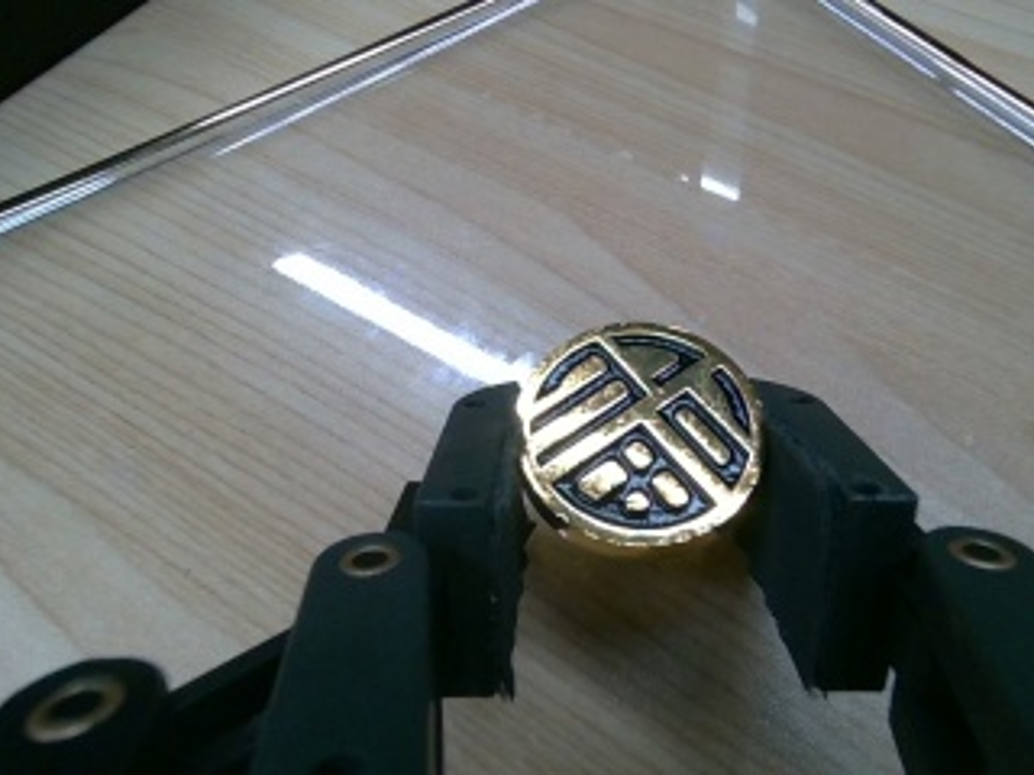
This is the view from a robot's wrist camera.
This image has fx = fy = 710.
Input: would the round gold knob be more than 0.015 m across
Output: Yep
Input: Give the depth of the round gold knob relative to the camera. I need it in meters. Reply in plain English.
Output: Around 0.089 m.
